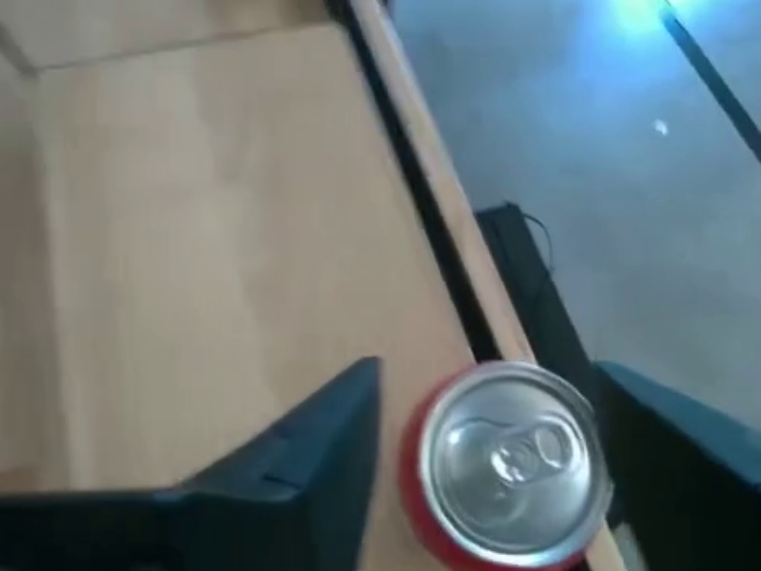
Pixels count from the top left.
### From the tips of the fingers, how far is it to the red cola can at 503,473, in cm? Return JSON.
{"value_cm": 5.2}

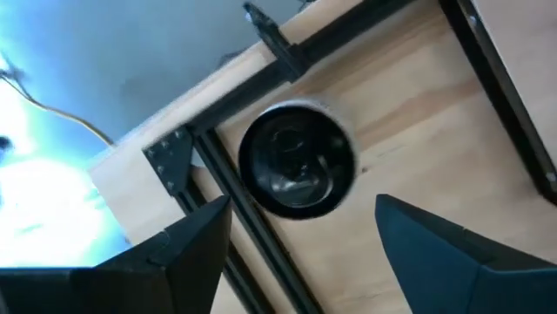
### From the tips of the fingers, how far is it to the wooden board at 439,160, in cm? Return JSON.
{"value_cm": 19.9}

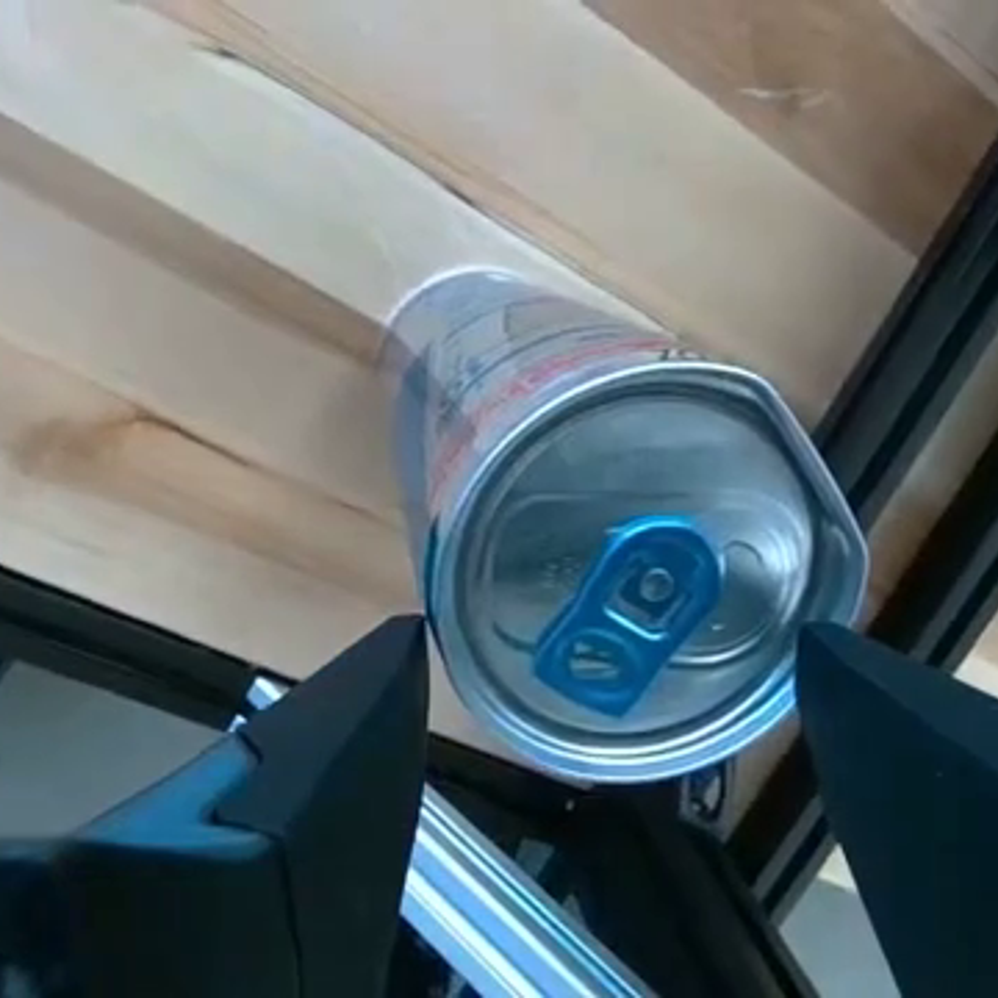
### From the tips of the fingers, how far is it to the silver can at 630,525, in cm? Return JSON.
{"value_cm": 1.8}

